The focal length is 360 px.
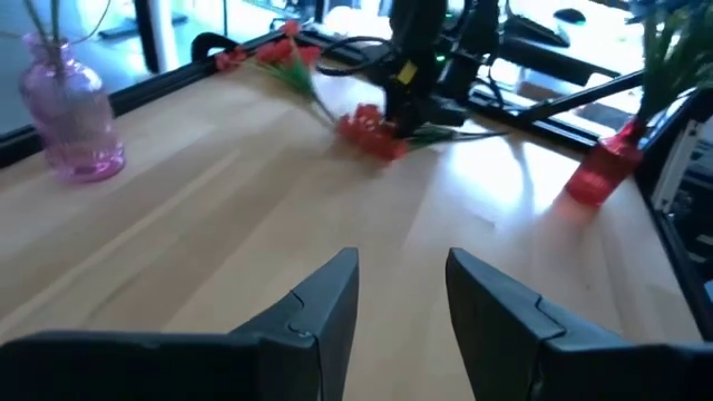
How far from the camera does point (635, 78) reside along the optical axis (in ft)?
1.721

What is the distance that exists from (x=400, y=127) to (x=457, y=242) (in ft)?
0.563

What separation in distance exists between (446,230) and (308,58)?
428 mm

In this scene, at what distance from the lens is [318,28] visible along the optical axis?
802 mm

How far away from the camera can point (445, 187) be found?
19.91 inches

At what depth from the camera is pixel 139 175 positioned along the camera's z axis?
1.268ft

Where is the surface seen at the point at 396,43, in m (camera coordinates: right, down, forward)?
(0.043, -0.189, 0.425)

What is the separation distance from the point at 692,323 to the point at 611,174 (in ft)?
0.685

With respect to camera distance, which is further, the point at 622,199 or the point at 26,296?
the point at 622,199

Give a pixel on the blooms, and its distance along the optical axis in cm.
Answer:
(373, 131), 50.9 cm

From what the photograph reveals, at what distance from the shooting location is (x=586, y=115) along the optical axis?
66.7 cm

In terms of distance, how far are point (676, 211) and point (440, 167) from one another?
1.551 ft

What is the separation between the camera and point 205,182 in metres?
0.402

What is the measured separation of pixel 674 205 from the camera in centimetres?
64.3

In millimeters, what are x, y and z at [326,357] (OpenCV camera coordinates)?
(-6, 30, 71)

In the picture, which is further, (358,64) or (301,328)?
(358,64)

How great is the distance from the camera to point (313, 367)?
61 mm

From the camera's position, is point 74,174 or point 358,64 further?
point 358,64
